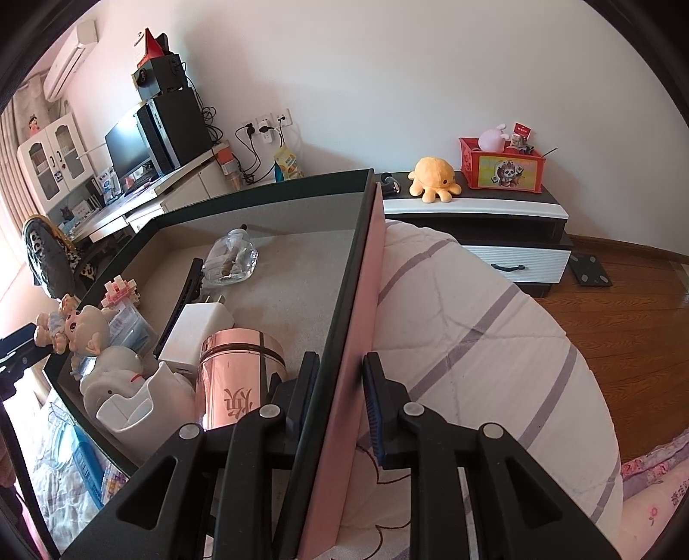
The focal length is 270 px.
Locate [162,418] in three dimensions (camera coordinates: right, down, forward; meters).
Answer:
(-0.080, 0.056, 0.091)

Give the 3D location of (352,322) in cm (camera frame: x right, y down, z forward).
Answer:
(0.5, 1.1, 10.3)

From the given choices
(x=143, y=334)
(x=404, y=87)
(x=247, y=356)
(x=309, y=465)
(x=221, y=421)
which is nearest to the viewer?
(x=309, y=465)

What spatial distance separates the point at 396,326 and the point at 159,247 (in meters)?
0.305

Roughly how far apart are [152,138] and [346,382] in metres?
1.286

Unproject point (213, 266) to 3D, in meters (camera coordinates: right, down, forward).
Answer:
(-0.109, -0.025, 0.210)

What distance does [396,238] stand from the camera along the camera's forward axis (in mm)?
217

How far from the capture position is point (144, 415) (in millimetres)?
90

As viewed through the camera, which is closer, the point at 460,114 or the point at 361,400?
the point at 361,400

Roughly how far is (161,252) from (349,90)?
1028 millimetres

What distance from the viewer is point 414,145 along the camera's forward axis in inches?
39.47

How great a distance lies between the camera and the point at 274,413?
0.075 meters

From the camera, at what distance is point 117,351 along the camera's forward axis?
5.26 inches

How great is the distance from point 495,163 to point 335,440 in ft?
3.478

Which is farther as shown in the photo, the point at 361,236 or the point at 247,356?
the point at 361,236

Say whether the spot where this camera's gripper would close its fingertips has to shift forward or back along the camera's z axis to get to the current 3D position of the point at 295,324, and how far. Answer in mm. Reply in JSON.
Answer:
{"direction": "forward", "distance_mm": 42}

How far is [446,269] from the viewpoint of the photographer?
0.176 m

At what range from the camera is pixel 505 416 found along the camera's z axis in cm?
10.0

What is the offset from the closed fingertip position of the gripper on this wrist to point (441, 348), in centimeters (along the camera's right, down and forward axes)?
(5.5, -0.7, 0.7)

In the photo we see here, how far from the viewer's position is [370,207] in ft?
0.525

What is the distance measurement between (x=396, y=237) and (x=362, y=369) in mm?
138

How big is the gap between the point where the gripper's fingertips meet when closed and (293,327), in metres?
0.054

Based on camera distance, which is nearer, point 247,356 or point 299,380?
point 299,380

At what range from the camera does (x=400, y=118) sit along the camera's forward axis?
0.923 m

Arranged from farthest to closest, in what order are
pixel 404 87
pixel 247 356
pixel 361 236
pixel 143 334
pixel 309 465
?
pixel 404 87
pixel 143 334
pixel 361 236
pixel 247 356
pixel 309 465

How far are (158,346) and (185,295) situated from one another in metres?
0.052

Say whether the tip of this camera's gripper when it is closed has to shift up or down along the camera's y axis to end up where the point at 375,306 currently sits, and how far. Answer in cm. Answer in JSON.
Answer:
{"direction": "up", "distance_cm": 3.0}
